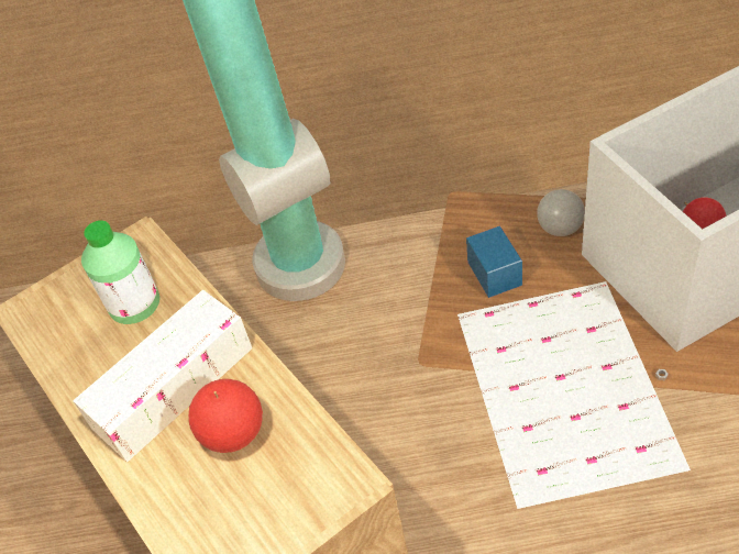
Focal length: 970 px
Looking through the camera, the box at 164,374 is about 1.03 meters away.
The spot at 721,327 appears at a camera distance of 1.27 meters.
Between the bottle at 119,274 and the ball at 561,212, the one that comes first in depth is the bottle.
